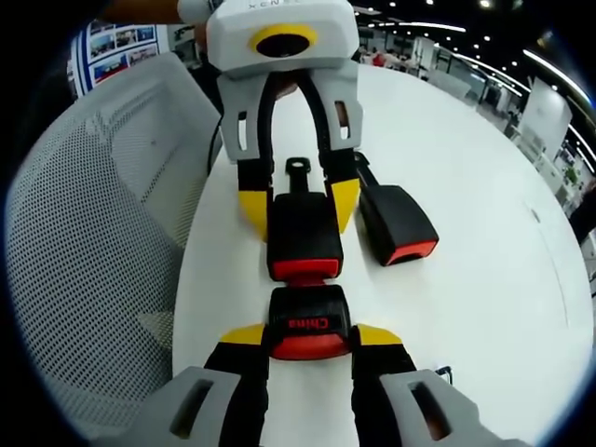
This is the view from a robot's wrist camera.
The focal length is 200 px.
front-most of point (372, 272), point (358, 119): point (358, 119)
point (413, 216) depth value: 16 centimeters
point (387, 368) z distance from camera: 7 centimeters
shallower of point (232, 272) and point (386, 169): point (232, 272)
camera depth of point (411, 352): 12 centimeters
